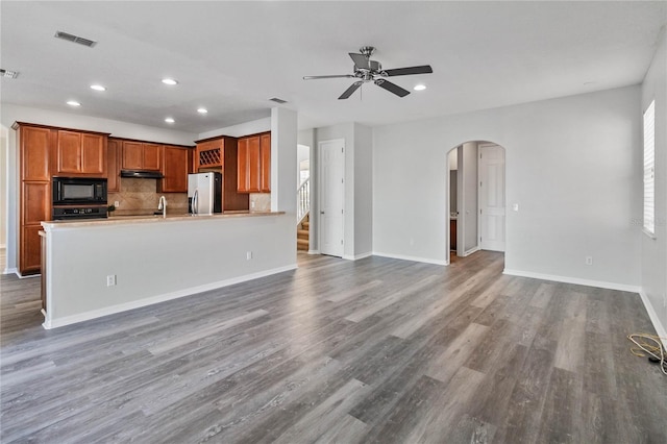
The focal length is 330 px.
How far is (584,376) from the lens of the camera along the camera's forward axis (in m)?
2.42

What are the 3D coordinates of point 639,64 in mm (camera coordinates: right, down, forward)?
(3431, -1771, 3672)

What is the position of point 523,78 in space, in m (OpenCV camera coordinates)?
(2.41, -1.81, 4.14)

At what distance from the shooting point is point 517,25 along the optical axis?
284 centimetres

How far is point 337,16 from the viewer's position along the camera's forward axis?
2682 mm

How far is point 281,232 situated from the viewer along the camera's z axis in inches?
224

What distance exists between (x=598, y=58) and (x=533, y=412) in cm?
369

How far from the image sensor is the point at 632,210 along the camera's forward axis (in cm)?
447

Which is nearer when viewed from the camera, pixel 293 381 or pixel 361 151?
pixel 293 381

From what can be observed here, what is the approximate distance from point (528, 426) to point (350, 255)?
5.06m

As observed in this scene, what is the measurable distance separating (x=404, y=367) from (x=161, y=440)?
168 cm

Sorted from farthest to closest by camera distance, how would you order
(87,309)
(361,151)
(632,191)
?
(361,151) > (632,191) > (87,309)

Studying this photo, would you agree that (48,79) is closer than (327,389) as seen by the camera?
No

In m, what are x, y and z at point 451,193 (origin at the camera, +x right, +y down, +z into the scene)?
(2.89, -0.70, 8.01)

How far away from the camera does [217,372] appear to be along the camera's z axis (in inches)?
97.7

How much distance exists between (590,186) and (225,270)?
18.0 ft

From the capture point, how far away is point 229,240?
16.2 ft

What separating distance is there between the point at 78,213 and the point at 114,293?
3080 mm

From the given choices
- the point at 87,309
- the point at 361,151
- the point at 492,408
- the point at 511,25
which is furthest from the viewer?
the point at 361,151

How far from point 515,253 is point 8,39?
6933 mm

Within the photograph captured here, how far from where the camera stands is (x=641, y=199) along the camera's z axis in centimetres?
439

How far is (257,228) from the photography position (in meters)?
5.32

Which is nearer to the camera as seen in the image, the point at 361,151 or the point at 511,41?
the point at 511,41
